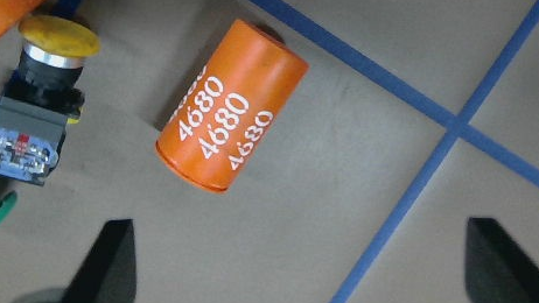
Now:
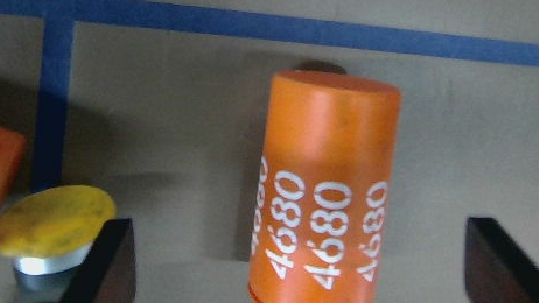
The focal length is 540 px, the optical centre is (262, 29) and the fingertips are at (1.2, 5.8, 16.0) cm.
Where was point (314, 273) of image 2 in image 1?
[202, 145]
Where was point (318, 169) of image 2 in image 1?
[235, 84]
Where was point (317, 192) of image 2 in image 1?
[228, 98]
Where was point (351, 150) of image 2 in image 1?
[261, 82]
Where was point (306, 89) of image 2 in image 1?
[253, 34]
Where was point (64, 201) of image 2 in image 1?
[71, 28]
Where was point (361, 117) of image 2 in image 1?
[277, 65]
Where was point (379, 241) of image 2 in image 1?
[250, 148]
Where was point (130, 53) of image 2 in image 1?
out of view
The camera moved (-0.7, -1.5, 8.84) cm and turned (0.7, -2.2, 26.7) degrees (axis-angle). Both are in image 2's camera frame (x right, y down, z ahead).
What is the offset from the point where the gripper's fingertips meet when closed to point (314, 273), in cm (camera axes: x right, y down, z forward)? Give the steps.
Match in image 1: (202, 145)
Lens distortion: small
Corrected for the turn = (202, 145) rotated by (-0.7, 2.2, -26.7) degrees = (282, 161)
Disparity in y = 161 - 273 = -112 px
Pixels from centre = 161 - 29 = 132 px
Depth = (focal length · move down - pixels from centre · move ahead) / disparity = (540 · (-1.5) - 132 · 8.84) / (-112) = (-810 - 1166.88) / (-112) = -1976.88 / (-112) = 17.7 cm
Right of the camera = (x - centre x) · depth / focal length = (314 - 262) · 17.7 / 540 = 1.7 cm
Down from the camera = (y - centre y) · depth / focal length = (273 - 29) · 17.7 / 540 = 8.0 cm
Offset = (right, down, depth) - fingertips = (1.7, 8.0, 17.7) - (1.2, 5.8, 16.0) = (0.5, 2.2, 1.7) cm
Between the fingers? no
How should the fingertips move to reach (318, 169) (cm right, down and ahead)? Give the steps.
Match in image 1: (235, 84)
Lens distortion: small
Corrected for the turn = (235, 84) rotated by (-0.7, 2.2, -26.7) degrees = (284, 92)
Disparity in y = 92 - 169 = -77 px
Pixels from centre = 92 - 29 = 63 px
Depth = (focal length · move down - pixels from centre · move ahead) / disparity = (540 · (-1.5) - 63 · 8.84) / (-77) = (-810 - 556.92) / (-77) = -1366.92 / (-77) = 17.8 cm
Right of the camera = (x - centre x) · depth / focal length = (318 - 262) · 17.8 / 540 = 1.8 cm
Down from the camera = (y - centre y) · depth / focal length = (169 - 29) · 17.8 / 540 = 4.6 cm
Offset = (right, down, depth) - fingertips = (1.8, 4.6, 17.8) - (1.2, 5.8, 16.0) = (0.6, -1.2, 1.8) cm
Between the fingers? no
